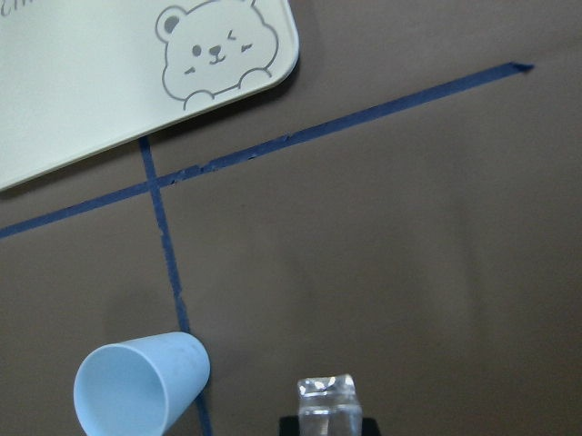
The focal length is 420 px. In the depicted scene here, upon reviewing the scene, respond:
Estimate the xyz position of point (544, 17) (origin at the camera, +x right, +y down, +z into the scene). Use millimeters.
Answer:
(181, -143, 300)

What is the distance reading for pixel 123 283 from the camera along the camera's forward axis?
1.268 ft

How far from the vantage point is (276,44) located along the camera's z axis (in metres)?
0.351

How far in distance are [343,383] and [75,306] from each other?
0.342 metres

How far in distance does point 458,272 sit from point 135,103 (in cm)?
31.4

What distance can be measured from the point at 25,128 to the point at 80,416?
28.6 cm

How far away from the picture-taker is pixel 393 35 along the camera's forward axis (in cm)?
32.9

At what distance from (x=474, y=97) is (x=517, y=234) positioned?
10.5 centimetres

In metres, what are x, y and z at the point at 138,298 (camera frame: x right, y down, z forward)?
(-0.139, 0.074, 0.382)

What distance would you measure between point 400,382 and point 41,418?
0.345 metres

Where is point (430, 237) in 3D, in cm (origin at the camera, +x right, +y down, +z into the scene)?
(10.4, 1.6, 31.6)

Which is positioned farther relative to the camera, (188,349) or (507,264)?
(188,349)

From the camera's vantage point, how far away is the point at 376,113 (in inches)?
13.00

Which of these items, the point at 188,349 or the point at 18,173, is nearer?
the point at 188,349

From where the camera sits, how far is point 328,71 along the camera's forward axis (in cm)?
34.1

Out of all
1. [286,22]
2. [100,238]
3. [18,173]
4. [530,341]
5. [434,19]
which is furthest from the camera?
[18,173]

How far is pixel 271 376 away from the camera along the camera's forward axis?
13.61 inches

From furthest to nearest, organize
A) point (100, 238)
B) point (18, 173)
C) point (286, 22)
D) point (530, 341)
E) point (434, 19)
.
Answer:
1. point (18, 173)
2. point (100, 238)
3. point (286, 22)
4. point (434, 19)
5. point (530, 341)

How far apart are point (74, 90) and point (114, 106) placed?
0.050m

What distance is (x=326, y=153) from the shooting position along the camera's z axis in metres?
0.339

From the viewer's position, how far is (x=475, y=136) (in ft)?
1.018

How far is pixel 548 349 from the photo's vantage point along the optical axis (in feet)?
0.961

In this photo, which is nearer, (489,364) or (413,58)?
(489,364)
